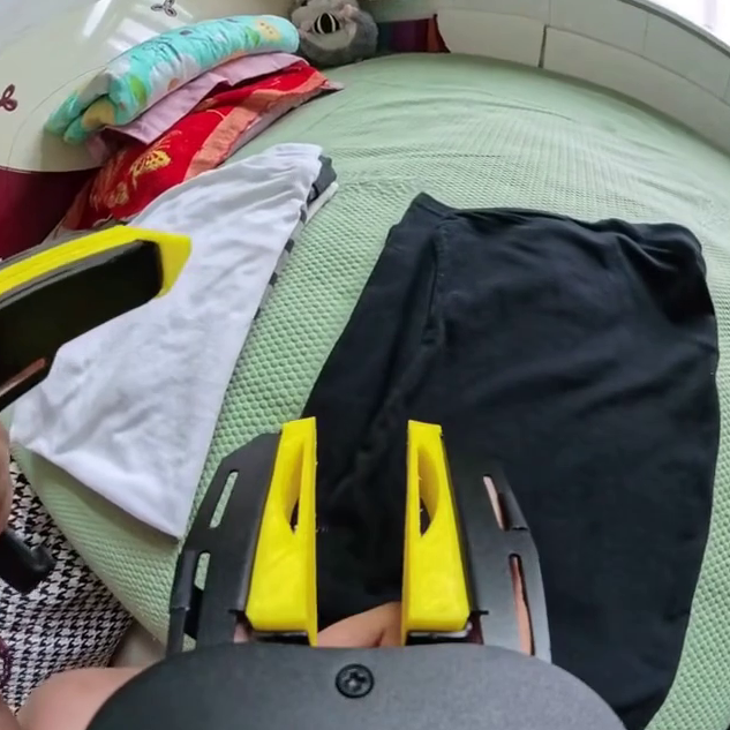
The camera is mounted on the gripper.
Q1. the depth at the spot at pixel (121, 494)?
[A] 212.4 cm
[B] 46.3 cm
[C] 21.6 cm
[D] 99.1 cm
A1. C

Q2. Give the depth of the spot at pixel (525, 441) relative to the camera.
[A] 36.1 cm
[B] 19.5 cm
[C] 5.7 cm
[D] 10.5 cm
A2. B

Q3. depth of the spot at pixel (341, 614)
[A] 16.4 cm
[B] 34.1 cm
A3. A

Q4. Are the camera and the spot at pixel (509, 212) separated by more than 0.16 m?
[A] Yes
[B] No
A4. A

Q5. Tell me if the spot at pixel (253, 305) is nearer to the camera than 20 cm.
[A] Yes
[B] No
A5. B

